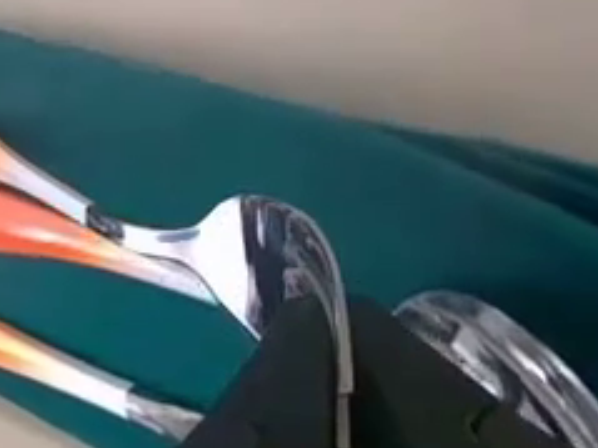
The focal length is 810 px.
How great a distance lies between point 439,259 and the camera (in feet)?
0.48

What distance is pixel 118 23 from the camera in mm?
185

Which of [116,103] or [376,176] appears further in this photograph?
[116,103]

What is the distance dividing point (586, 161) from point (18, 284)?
0.16m

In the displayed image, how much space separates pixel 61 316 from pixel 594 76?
0.15 metres

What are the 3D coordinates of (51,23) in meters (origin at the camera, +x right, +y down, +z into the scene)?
(-0.063, -0.051, 0.199)

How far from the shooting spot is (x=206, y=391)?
7.91 inches

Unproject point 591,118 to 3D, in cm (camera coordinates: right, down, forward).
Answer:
(4.7, -1.7, 13.5)

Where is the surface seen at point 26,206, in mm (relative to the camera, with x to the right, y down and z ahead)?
(-73, -5, 211)

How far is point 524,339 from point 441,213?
0.083ft

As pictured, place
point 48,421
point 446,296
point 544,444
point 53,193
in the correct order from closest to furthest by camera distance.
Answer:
point 544,444 < point 446,296 < point 53,193 < point 48,421

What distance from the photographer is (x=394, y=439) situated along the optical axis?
0.07 metres

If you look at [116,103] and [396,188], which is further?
[116,103]

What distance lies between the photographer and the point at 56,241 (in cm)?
20.9

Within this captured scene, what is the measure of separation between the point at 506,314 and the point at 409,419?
7.6cm

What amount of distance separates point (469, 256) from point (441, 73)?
3.3 cm

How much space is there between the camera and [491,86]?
14.2cm

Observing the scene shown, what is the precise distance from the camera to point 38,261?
0.722ft

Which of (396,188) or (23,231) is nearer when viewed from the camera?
(396,188)

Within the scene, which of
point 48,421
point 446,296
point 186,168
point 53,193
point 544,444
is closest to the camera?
point 544,444

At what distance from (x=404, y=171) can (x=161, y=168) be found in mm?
60

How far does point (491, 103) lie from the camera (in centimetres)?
14.3

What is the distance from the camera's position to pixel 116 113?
0.600 feet
